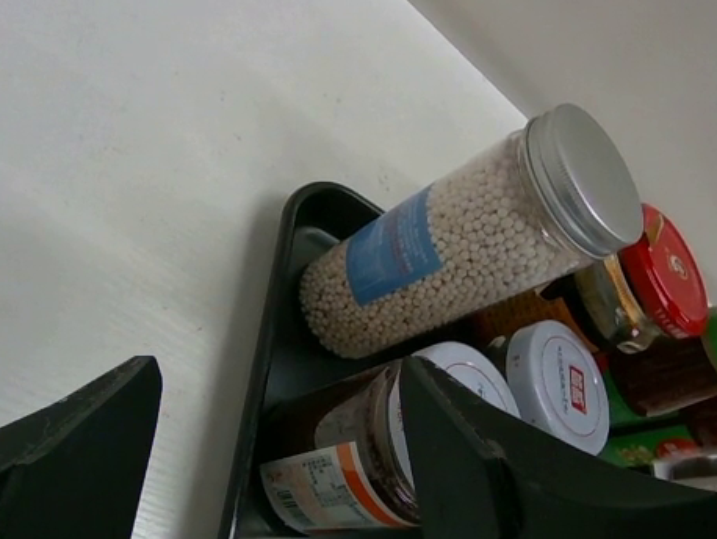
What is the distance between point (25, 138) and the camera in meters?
0.242

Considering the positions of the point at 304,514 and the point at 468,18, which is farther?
the point at 468,18

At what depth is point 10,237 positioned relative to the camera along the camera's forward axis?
22.2 centimetres

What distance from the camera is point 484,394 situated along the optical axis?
22.5 cm

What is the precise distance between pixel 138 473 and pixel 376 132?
32.9cm

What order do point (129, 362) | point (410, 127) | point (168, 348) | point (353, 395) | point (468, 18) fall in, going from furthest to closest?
point (468, 18)
point (410, 127)
point (168, 348)
point (353, 395)
point (129, 362)

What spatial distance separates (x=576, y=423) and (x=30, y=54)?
0.285 metres

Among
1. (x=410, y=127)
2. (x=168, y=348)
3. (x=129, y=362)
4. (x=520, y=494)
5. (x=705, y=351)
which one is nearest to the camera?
(x=520, y=494)

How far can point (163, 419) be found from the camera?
23.7 centimetres

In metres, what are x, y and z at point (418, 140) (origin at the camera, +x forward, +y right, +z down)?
(0.454, 0.042, -0.093)

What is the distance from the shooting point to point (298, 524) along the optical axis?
24.4 cm

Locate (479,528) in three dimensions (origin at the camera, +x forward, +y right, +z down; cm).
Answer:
(8.4, 1.7, 3.6)

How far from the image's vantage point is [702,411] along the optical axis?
36.9 centimetres

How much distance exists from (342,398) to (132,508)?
0.117 meters

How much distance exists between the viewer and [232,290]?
0.937 ft

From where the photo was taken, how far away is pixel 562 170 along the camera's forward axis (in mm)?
214

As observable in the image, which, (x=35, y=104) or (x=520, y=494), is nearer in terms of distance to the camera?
(x=520, y=494)

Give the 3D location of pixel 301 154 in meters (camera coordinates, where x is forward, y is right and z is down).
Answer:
(0.358, -0.034, -0.067)

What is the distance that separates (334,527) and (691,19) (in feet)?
1.697

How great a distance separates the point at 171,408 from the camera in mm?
241

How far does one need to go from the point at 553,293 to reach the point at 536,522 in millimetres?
250

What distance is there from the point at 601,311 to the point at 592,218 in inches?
3.45

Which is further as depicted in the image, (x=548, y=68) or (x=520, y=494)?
(x=548, y=68)
